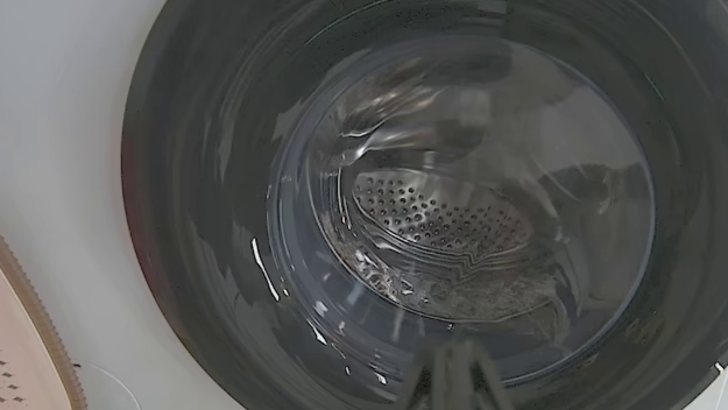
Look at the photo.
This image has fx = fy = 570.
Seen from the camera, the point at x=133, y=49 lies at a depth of 0.43 m.
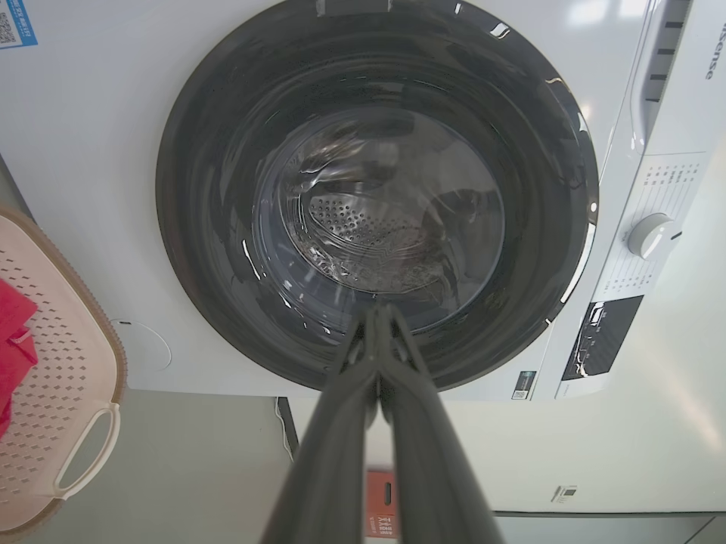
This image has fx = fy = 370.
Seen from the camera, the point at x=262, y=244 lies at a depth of 0.46 m.
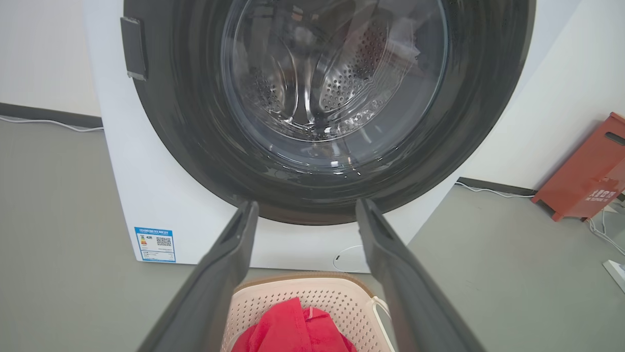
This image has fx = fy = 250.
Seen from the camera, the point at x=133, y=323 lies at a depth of 0.44 m.
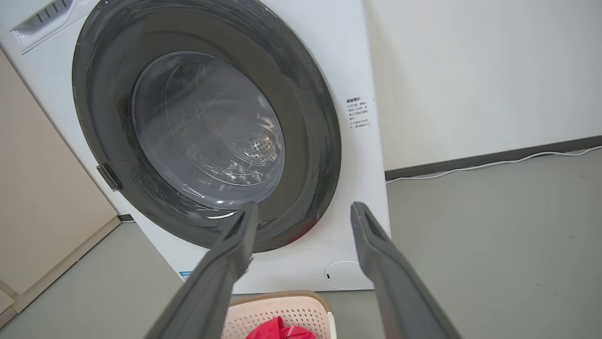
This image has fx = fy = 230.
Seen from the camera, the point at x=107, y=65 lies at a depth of 0.34 m.
